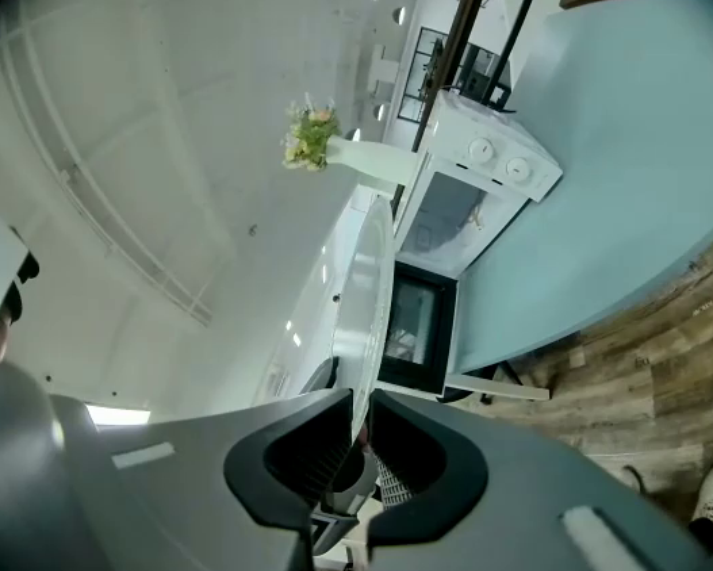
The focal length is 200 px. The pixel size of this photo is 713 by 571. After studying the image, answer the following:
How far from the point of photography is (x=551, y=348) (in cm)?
79.0

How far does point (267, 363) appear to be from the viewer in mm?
2901

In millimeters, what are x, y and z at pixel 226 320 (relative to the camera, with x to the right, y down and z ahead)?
(-2153, 554, 3066)

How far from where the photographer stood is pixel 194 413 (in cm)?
237.2

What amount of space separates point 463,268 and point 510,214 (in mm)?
218

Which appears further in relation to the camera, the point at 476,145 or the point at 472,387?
the point at 472,387

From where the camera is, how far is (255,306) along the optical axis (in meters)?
3.23

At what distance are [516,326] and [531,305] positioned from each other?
1.93 inches

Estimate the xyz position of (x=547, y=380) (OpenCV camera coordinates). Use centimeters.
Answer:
(97.3, 48.1, 74.6)

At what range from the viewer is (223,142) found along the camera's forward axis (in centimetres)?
226.1

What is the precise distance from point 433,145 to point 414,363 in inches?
19.05

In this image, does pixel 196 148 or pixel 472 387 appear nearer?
pixel 472 387

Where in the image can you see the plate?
[368,305]

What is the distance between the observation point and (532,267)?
12.10 inches

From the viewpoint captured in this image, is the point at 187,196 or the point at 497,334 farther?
the point at 187,196

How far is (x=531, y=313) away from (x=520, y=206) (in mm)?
229

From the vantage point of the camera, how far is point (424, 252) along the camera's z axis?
2.117 feet

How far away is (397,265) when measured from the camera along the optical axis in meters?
0.59
